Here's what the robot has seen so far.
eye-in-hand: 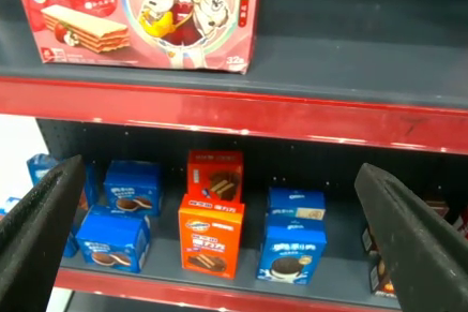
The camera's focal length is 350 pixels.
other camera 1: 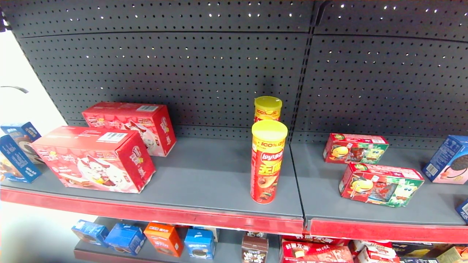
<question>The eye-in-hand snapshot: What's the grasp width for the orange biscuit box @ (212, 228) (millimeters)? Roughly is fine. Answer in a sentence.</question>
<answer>The orange biscuit box @ (212, 228) has a width of 102 mm.</answer>
